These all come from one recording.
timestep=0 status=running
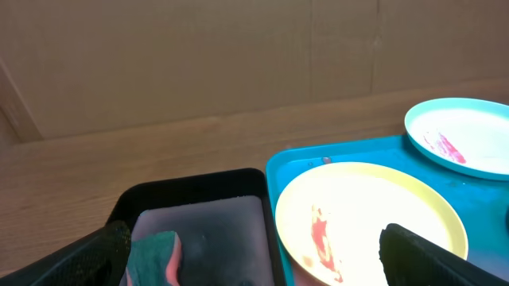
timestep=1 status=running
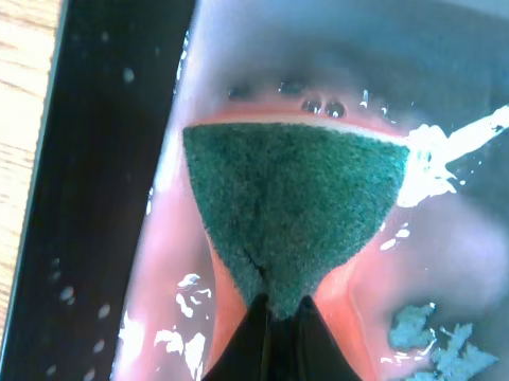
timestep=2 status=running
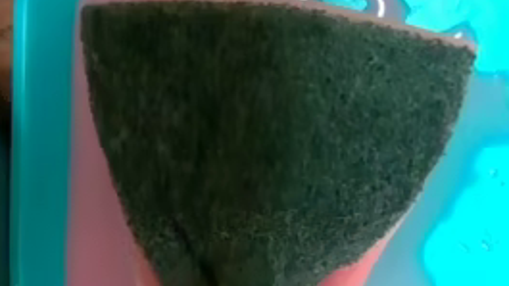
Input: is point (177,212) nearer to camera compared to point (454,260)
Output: yes
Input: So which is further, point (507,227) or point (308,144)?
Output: point (507,227)
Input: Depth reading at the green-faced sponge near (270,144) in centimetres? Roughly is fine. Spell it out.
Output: nine centimetres
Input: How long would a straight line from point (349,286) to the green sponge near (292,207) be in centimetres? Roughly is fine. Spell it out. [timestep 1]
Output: four centimetres
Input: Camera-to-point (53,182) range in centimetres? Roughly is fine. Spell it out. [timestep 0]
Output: forty-six centimetres
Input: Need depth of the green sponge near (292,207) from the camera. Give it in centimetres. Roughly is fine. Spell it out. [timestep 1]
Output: eight centimetres
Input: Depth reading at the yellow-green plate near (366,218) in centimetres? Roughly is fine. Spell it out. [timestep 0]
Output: thirty centimetres
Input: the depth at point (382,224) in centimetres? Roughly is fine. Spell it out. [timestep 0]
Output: twenty-nine centimetres
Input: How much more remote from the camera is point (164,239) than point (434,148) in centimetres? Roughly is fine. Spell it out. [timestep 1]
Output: two centimetres
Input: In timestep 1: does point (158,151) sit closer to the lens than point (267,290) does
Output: no
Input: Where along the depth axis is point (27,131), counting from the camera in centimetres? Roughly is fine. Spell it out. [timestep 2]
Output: eighteen centimetres
